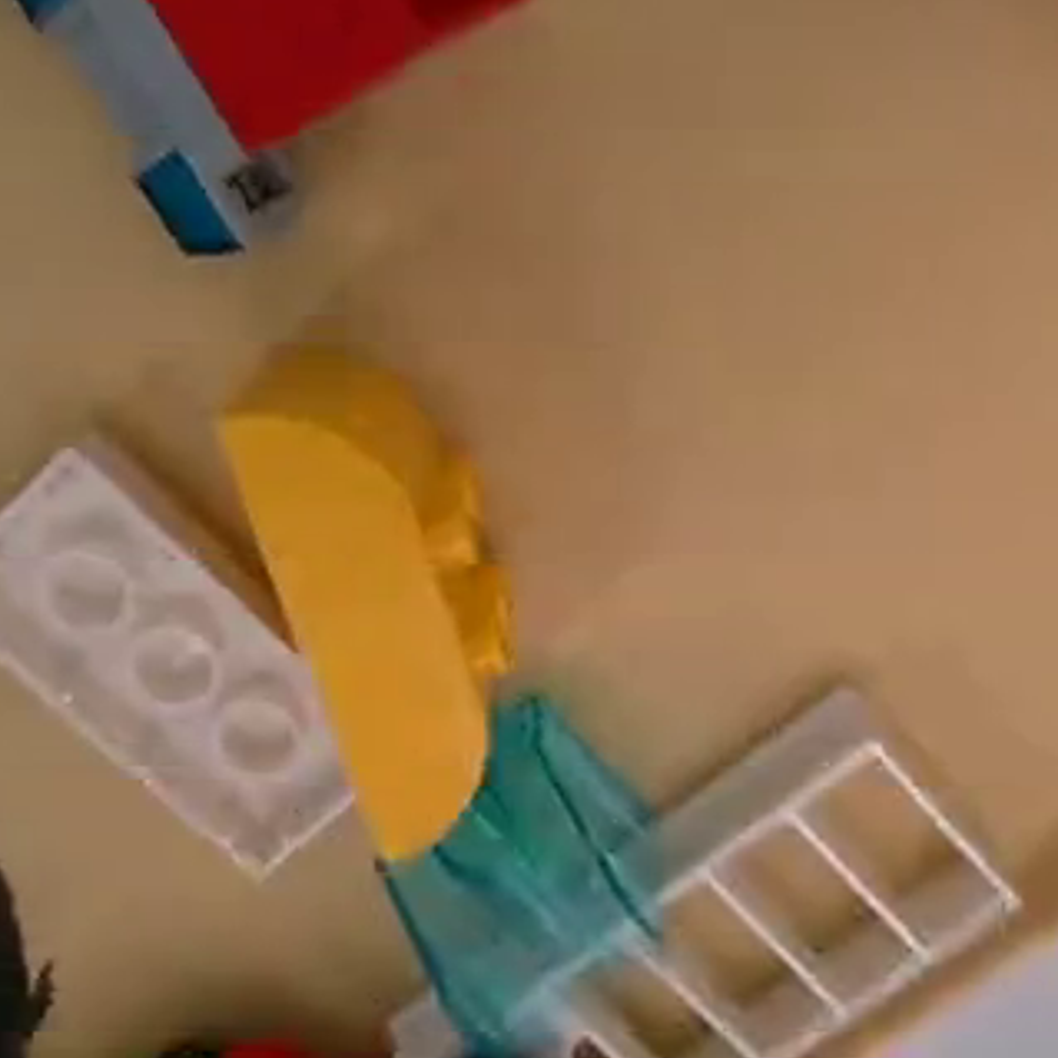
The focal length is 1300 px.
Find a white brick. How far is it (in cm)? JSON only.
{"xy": [154, 655], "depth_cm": 18.4}
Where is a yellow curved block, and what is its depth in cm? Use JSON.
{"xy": [359, 615], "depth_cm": 16.2}
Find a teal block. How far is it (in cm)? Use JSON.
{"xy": [532, 887], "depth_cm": 18.7}
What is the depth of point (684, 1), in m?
0.170
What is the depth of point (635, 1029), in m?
0.210
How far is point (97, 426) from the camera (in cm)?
18.7
